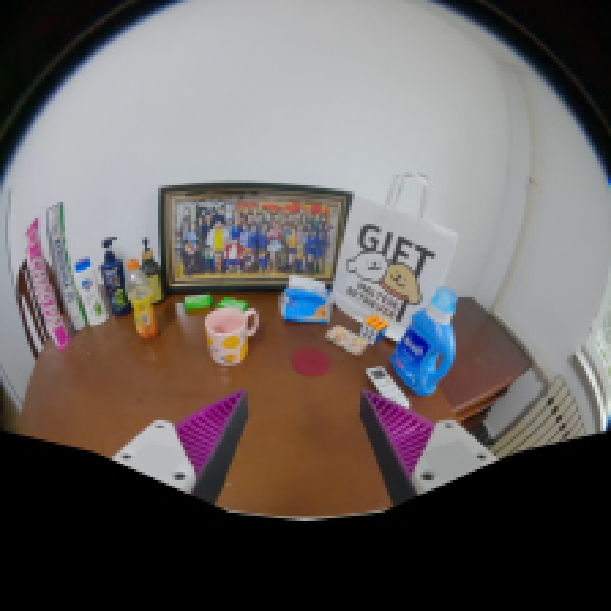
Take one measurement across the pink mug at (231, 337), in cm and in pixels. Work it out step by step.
True size ≈ 12.6 cm
Endpoints: (231, 309), (231, 364)
Size in the image = 364 - 309 = 55 px
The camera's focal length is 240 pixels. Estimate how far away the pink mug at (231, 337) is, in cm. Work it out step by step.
Depth = focal length * true size / size in the image = 240 * 12.6 / 55 = 55.0 cm
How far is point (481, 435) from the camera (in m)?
1.04
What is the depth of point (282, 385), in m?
0.49
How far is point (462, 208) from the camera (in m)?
0.89
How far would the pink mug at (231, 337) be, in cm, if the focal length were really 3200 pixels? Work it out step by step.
Depth = focal length * true size / size in the image = 3200 * 12.6 / 55 = 733.1 cm
